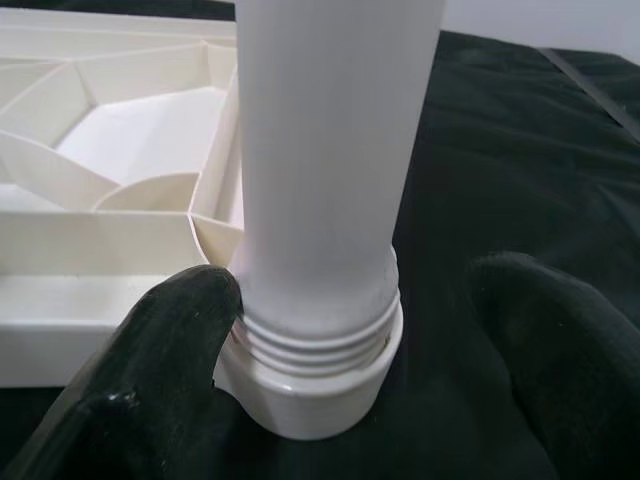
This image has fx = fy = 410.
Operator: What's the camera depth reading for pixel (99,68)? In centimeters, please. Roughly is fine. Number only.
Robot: 29
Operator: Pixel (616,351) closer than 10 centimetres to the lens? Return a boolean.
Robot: True
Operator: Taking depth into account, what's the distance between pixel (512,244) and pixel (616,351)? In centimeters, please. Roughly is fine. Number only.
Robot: 15
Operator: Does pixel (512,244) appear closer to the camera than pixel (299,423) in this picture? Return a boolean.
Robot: False
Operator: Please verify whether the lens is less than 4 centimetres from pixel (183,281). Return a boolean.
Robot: False
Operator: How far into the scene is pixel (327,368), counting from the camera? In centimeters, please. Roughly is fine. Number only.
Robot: 10
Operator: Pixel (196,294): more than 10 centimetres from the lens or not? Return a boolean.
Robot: False
